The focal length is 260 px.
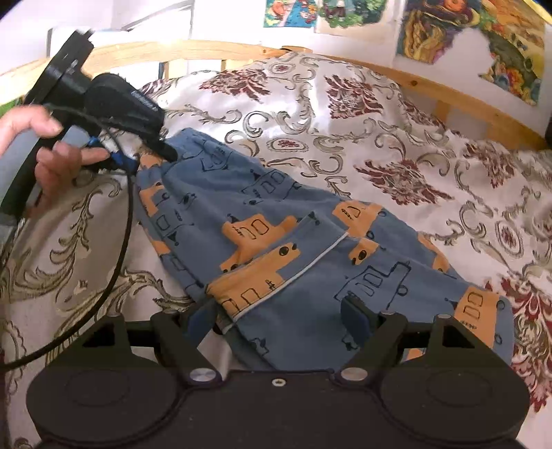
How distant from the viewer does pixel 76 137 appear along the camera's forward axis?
163 mm

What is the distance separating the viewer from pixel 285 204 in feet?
0.863

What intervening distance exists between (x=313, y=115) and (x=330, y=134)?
55 millimetres

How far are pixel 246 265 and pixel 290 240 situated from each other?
0.157 feet

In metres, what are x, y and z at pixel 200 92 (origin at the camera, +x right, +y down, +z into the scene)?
(-0.138, -0.256, 0.386)

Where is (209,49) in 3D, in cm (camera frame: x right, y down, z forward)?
(-17.7, -47.5, 50.7)

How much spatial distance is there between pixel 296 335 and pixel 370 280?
8.2 centimetres

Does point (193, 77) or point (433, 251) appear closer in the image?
point (433, 251)

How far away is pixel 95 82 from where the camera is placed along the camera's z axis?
0.472 ft

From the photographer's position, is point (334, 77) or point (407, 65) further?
point (407, 65)

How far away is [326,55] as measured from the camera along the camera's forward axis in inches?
30.28

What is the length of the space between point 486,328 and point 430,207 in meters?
0.217

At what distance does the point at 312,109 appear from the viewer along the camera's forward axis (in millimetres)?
495

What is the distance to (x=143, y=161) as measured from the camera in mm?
264

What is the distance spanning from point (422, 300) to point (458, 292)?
3.8cm

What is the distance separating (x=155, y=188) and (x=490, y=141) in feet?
2.835

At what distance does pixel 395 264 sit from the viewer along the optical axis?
0.211m

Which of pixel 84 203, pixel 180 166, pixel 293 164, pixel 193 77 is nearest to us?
pixel 84 203

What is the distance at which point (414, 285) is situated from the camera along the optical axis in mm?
197

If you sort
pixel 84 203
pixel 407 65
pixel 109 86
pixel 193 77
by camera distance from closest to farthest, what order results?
pixel 109 86 < pixel 84 203 < pixel 193 77 < pixel 407 65

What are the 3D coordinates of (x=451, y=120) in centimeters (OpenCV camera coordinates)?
(54.1, -37.1, 61.9)

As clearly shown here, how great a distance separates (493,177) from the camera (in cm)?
39.5

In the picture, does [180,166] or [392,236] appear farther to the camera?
[180,166]
